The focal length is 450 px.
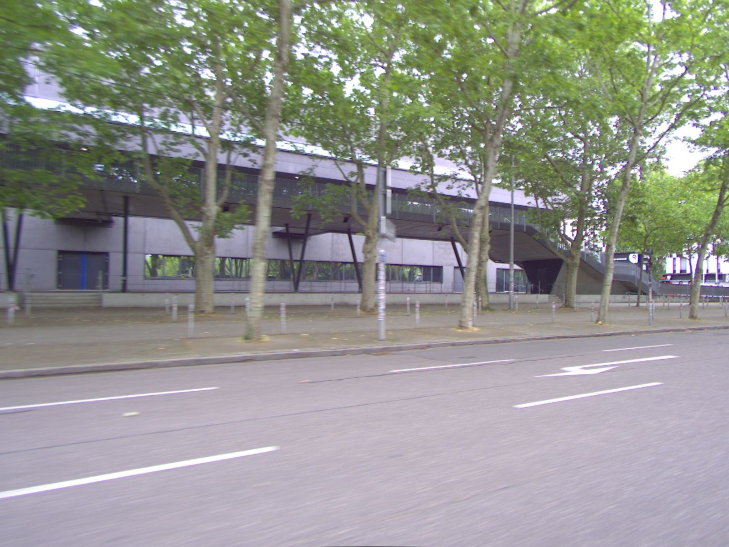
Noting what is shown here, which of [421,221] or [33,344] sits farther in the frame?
[421,221]

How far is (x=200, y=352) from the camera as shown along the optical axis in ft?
31.9

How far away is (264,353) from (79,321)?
806 cm

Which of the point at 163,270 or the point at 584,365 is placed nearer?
the point at 584,365

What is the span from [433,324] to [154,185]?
12479mm

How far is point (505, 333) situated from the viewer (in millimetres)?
13983

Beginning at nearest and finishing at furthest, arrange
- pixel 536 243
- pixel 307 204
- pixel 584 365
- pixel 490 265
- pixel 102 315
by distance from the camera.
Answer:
pixel 584 365, pixel 102 315, pixel 307 204, pixel 536 243, pixel 490 265

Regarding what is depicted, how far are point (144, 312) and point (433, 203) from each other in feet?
63.9

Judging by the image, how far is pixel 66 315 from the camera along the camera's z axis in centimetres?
1594

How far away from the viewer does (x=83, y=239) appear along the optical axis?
31685 millimetres

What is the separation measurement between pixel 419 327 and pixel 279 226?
23.6m

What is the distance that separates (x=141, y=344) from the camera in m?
10.3

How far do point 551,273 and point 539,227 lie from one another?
35.8 ft

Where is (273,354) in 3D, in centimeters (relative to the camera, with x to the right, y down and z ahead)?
(-205, 176, 1015)

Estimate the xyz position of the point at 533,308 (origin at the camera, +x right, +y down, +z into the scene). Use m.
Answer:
(9.38, 1.89, 24.71)

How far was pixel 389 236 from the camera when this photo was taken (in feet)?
43.8

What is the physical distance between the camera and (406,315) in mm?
18409

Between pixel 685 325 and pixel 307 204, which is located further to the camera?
pixel 307 204

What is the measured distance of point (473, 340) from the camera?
12.7 meters

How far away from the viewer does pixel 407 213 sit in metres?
29.8

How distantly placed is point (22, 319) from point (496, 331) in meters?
15.1

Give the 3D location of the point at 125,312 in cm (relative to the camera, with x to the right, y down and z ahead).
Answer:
(-928, 146, 1770)

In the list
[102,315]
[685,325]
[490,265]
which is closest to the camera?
[102,315]
